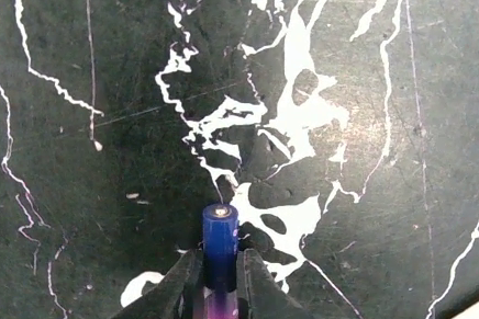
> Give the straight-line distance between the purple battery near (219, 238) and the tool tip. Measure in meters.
0.014 meters.
